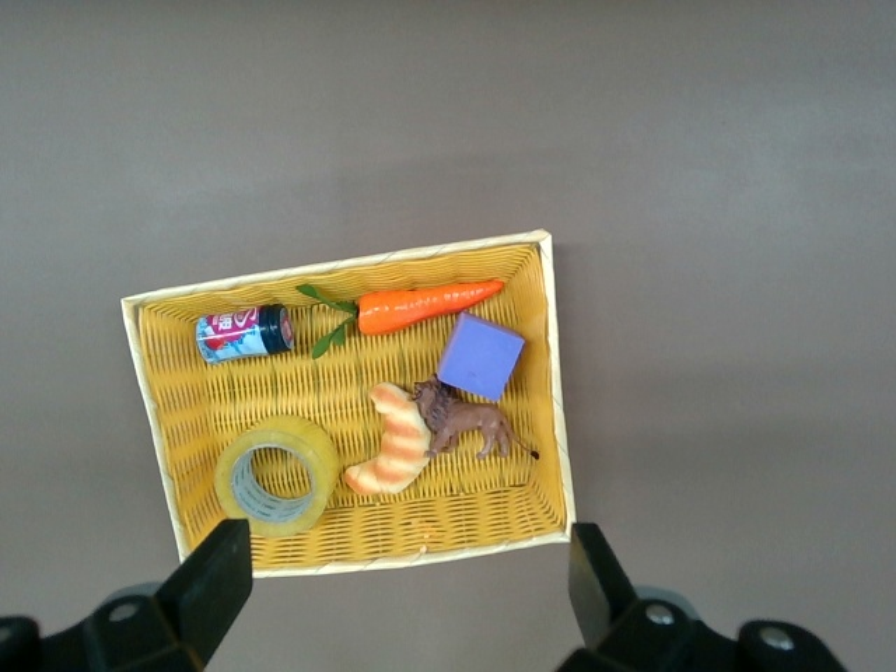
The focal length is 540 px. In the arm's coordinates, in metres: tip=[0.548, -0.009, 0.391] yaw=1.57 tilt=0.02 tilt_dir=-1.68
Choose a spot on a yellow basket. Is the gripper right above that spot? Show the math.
Yellow basket: pixel (468, 507)
Spot straight below the gripper: (444, 364)
Error right in the image ~ 0.021 m
Error up in the image ~ -0.153 m
Image right, in the arm's axes = (cos(yaw), sin(yaw)) = (cos(1.57), sin(1.57)) = (0.001, 1.000)
Image up, in the arm's axes = (-sin(yaw), cos(yaw)) = (-1.000, 0.001)
Move = error right * image right + error up * image up = 0.021 * (0.001, 1.000) + (-0.153) * (-1.000, 0.001) = (0.153, 0.021) m
New position = tip + move = (0.548, -0.009) + (0.153, 0.021) = (0.701, 0.012) m
Distance to move = sqrt(0.153**2 + 0.021**2) = 0.154 m
Lined up (within 0.02 m)? 0.154 >= 0.02, so no
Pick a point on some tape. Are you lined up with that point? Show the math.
Tape: pixel (275, 517)
Spot straight below the gripper: (444, 364)
Error right in the image ~ -0.171 m
Error up in the image ~ -0.158 m
Image right, in the arm's axes = (cos(yaw), sin(yaw)) = (cos(1.57), sin(1.57)) = (0.001, 1.000)
Image up, in the arm's axes = (-sin(yaw), cos(yaw)) = (-1.000, 0.001)
Move = error right * image right + error up * image up = -0.171 * (0.001, 1.000) + (-0.158) * (-1.000, 0.001) = (0.158, -0.171) m
New position = tip + move = (0.548, -0.009) + (0.158, -0.171) = (0.706, -0.180) m
Distance to move = sqrt(0.158**2 + (-0.171)**2) = 0.233 m
Lined up (within 0.02 m)? 0.233 >= 0.02, so no
